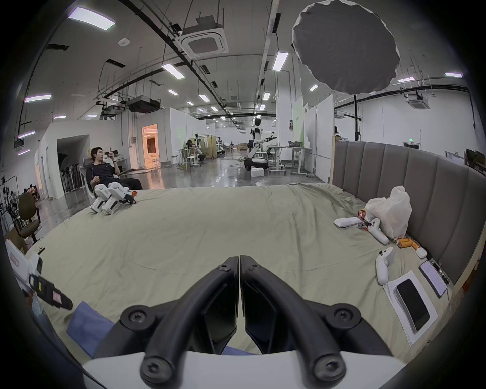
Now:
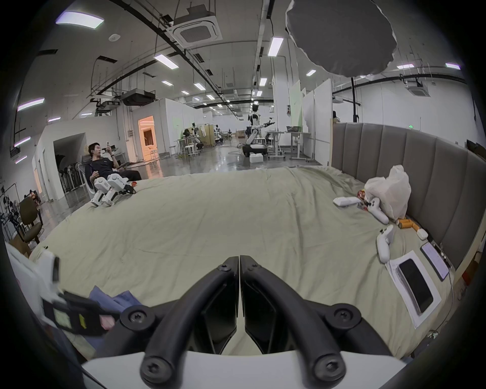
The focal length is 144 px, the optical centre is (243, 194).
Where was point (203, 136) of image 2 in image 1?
[205, 147]
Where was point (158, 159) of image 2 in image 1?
[159, 167]
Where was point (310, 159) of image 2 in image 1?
[310, 175]
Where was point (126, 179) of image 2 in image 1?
[126, 188]
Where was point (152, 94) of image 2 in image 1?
[158, 102]
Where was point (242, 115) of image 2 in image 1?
[245, 128]
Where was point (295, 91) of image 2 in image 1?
[298, 106]
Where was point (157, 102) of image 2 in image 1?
[161, 110]
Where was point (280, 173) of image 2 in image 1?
[281, 190]
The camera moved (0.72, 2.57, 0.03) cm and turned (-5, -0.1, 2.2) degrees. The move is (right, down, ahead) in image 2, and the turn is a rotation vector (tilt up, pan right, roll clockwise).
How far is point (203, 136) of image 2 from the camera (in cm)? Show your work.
Match in image 1: (205, 147)
Lens distortion: too large to triangulate
Depth by eye ≈ 640.6 cm
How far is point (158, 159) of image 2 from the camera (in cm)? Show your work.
Match in image 1: (159, 167)
Lens distortion: too large to triangulate
Depth by eye ≈ 574.9 cm
